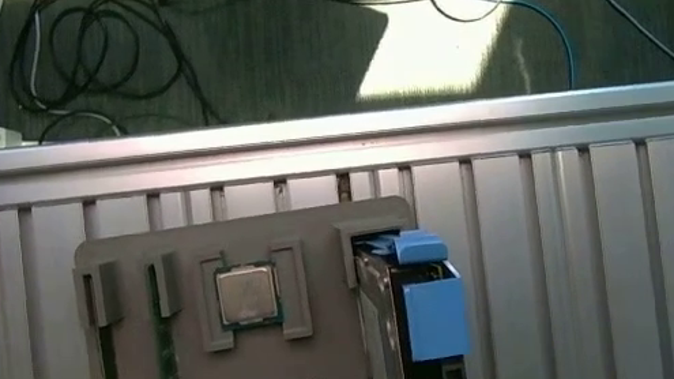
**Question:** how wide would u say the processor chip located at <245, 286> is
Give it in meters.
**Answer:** The breadth of the processor chip located at <245, 286> is about 0.035 meters.

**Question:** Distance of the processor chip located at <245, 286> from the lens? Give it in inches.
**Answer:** In camera coordinates, the processor chip located at <245, 286> has a depth of 12.5 inches.

